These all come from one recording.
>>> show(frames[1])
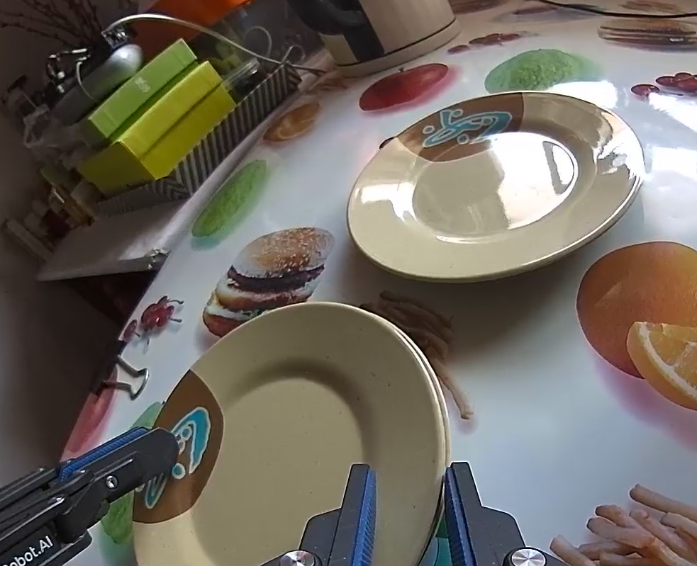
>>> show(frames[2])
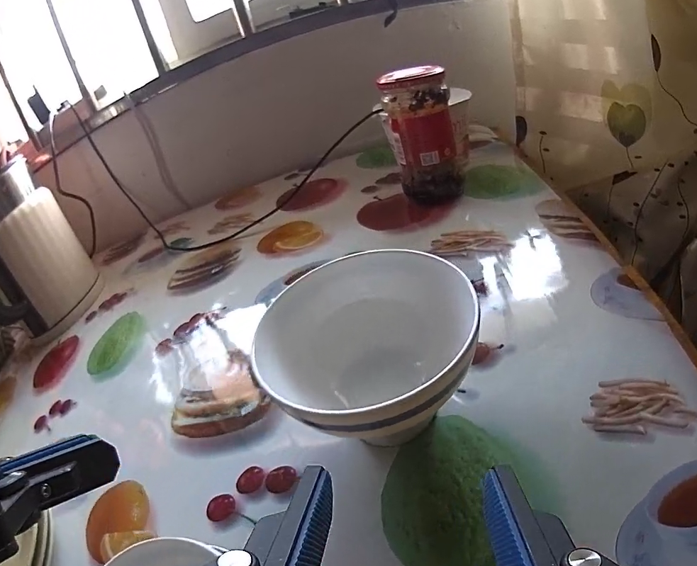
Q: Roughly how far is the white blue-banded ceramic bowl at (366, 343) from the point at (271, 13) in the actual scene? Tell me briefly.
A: Around 55.5 centimeters.
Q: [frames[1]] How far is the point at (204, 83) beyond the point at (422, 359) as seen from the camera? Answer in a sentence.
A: I'd say 33.5 centimeters.
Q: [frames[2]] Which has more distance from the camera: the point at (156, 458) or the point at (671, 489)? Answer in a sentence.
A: That's the point at (156, 458).
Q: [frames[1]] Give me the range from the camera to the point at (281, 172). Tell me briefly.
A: 35.1 centimeters, roughly.
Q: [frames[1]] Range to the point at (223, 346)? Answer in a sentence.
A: That's 19.9 centimeters.
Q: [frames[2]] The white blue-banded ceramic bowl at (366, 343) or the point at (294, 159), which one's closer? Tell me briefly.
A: Should be the white blue-banded ceramic bowl at (366, 343).
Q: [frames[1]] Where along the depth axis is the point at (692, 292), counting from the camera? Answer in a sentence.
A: Its depth is about 12.5 centimeters.
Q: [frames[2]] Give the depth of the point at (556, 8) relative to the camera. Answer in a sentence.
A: I'd estimate 38.2 centimeters.
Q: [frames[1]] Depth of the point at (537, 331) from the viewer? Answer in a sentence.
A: The depth is 15.0 centimeters.
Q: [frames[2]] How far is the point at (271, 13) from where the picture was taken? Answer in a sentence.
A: It's roughly 55.1 centimeters from the lens.
